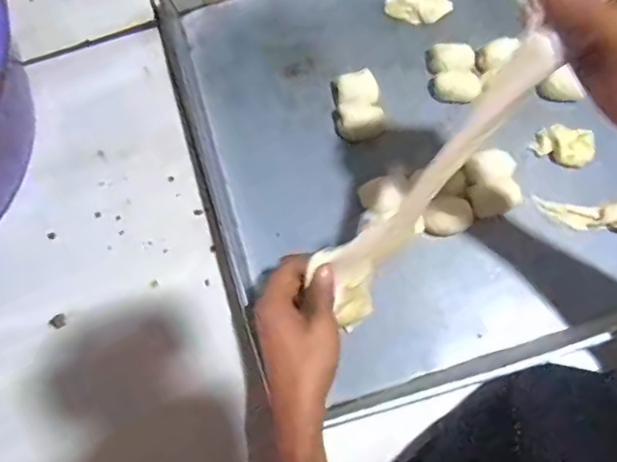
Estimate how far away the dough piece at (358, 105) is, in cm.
54.5
